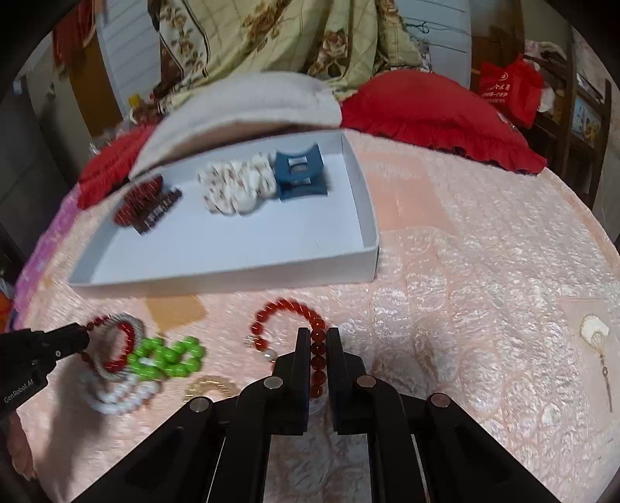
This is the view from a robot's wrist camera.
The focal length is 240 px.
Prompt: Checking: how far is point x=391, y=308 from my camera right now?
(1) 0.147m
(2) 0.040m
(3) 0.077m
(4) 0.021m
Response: (1) 0.147m

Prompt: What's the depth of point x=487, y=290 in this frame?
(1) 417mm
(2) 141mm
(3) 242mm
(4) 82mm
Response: (2) 141mm

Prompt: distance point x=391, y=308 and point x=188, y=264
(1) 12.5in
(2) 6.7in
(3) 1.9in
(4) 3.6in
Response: (2) 6.7in

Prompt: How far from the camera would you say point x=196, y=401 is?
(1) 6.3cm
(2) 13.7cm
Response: (1) 6.3cm

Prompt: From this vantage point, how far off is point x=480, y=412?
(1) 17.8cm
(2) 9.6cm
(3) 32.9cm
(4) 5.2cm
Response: (2) 9.6cm

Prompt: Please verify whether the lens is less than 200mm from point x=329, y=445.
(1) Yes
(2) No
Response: (1) Yes

